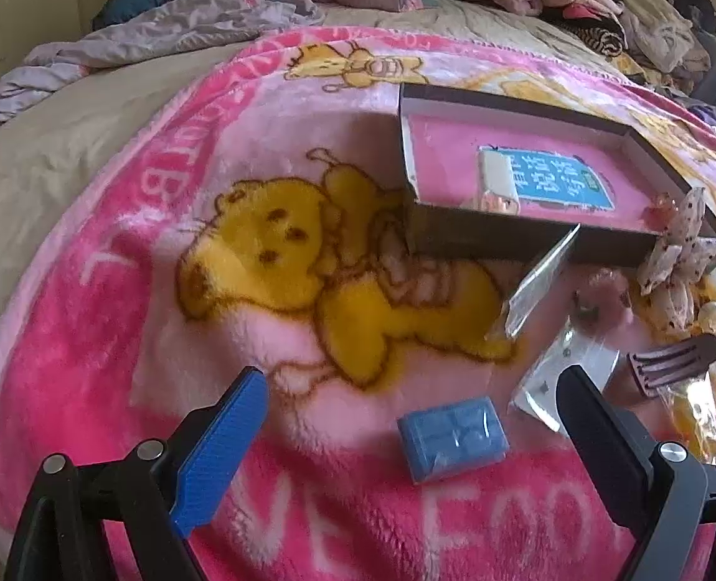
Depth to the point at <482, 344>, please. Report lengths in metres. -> About 0.205 metres from the camera.
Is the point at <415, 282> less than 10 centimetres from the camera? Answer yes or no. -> No
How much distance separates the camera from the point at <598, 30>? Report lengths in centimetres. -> Close to 111.9 centimetres.
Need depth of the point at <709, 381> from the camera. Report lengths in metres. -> That's 0.170 metres.
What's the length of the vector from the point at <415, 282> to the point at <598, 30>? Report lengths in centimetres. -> Around 172.2 centimetres, point to point.
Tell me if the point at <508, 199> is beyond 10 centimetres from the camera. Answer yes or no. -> Yes
